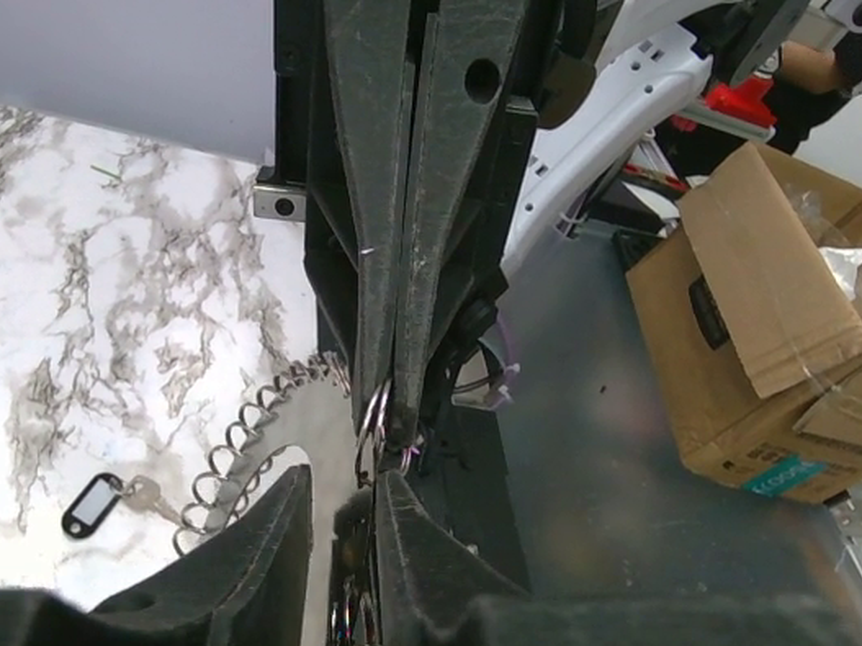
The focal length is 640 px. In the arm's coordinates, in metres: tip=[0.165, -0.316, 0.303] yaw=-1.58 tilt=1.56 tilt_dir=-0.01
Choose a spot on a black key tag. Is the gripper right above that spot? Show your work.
Black key tag: pixel (100, 494)
Spot straight below the gripper: (341, 481)
Error right in the image ≈ -0.092 m
Error up in the image ≈ 0.137 m (measured parallel to the ground, though from here the point appears below the landing spot)
Image right, in the arm's axes = (cos(yaw), sin(yaw)) = (cos(-1.58), sin(-1.58)) = (-0.009, -1.000)
Image up, in the arm's axes = (-sin(yaw), cos(yaw)) = (1.000, -0.009)
Move = error right × image right + error up × image up = -0.092 × (-0.009, -1.000) + 0.137 × (1.000, -0.009) = (0.138, 0.091) m
Goal = tip + move = (0.165, -0.316) + (0.138, 0.091) = (0.303, -0.225) m
Length of the move = √(0.138² + 0.091²) = 0.165 m
Lined up (within 0.02 m)? 0.165 ≥ 0.02, so no
